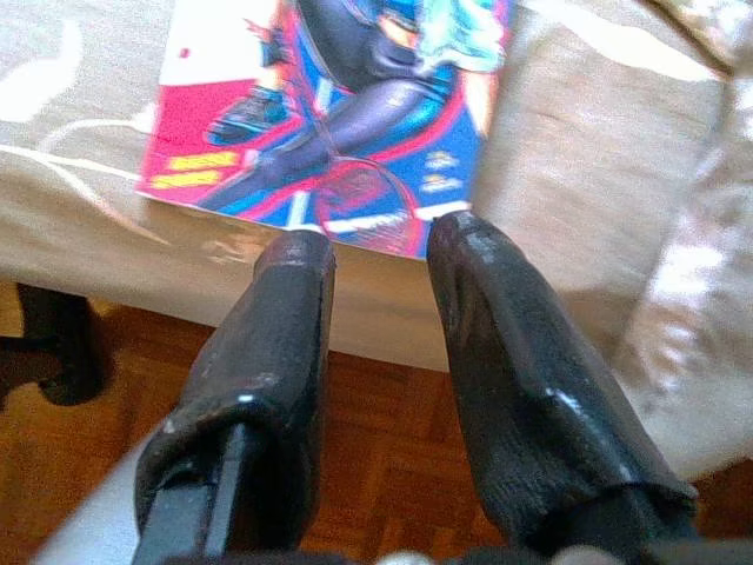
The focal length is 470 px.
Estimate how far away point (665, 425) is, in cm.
20.0
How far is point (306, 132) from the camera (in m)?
0.21
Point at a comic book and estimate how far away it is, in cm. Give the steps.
Pixel: (327, 117)
Endpoints: (161, 70), (484, 134)
Size in the image = √((484 − 161)² + (134 − 70)²) = 329 px
Real size ≈ 15.1 cm
Depth = focal length × real size ÷ size in the image = 470 × 15.1 ÷ 329 = 21.6 cm
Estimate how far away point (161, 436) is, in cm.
6.4
